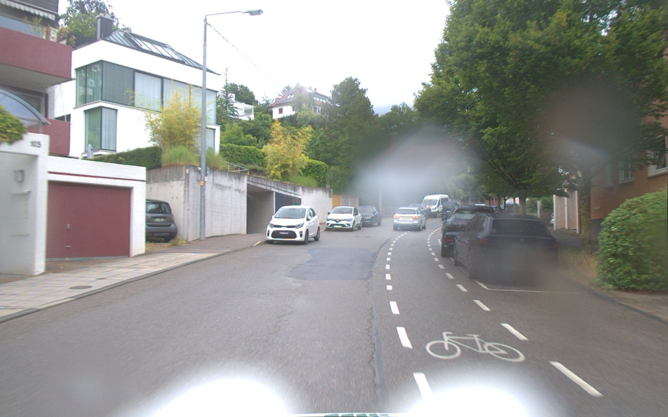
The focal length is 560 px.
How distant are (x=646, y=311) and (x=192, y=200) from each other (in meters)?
16.4

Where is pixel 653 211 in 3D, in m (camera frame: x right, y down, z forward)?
(6.00, 0.12, 10.72)

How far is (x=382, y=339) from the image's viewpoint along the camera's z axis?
651 cm

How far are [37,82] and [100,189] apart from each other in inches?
261

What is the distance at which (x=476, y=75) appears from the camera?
49.6ft

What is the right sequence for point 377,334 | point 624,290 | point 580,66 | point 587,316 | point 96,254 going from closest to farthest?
point 377,334 < point 587,316 < point 624,290 < point 580,66 < point 96,254

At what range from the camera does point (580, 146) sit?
558 inches

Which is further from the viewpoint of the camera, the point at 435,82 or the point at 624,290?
the point at 435,82

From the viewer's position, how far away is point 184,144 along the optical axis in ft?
83.7

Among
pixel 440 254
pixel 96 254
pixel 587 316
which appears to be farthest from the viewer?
pixel 440 254

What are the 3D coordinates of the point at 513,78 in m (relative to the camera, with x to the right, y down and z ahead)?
(4.08, -2.84, 13.19)

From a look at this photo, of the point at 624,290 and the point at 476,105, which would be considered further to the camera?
the point at 476,105

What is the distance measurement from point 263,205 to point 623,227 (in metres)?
24.7

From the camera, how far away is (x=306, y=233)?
22257 millimetres

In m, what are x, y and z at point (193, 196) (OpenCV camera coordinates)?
(-5.61, -0.30, 21.56)

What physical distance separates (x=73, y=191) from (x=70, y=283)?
6.10m

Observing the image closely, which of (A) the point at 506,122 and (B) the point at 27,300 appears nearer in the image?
(B) the point at 27,300

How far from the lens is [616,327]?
790 centimetres

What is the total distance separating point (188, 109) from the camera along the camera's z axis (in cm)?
2636

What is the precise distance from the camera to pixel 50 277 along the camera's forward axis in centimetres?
1170

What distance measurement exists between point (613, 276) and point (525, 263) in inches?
66.1

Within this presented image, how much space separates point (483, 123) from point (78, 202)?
13134 mm

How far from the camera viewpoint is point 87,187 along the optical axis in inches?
644
